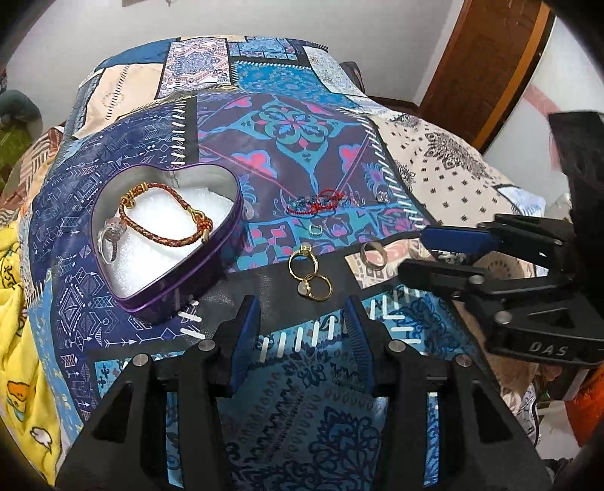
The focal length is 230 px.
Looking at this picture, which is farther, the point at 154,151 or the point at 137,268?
the point at 154,151

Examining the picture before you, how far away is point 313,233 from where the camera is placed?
0.164 meters

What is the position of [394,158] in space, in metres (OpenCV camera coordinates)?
(0.103, -0.096, 0.234)

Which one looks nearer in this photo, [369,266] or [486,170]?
[369,266]

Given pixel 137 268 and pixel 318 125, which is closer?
pixel 137 268

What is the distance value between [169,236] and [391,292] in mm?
142

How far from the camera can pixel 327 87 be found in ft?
1.581

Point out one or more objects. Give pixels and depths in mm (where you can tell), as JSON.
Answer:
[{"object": "purple heart-shaped tin", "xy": [177, 287], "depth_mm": 97}, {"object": "silver ring", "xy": [109, 241]}, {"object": "wooden door", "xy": [486, 56]}, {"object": "small ring", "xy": [315, 229]}, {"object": "yellow blanket", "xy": [19, 321]}, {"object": "plain silver band", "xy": [373, 255]}]

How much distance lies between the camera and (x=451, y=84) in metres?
1.267

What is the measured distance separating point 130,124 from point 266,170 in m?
0.162

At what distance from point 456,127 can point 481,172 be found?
5.878 ft

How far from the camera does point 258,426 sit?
8.4 cm

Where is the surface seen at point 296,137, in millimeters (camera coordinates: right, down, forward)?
(-6, -96, 195)

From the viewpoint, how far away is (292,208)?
0.174m

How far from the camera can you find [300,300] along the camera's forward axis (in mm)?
133

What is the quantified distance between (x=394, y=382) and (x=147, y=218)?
0.147m

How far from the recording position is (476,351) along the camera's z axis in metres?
0.126

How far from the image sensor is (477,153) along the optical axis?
0.913ft
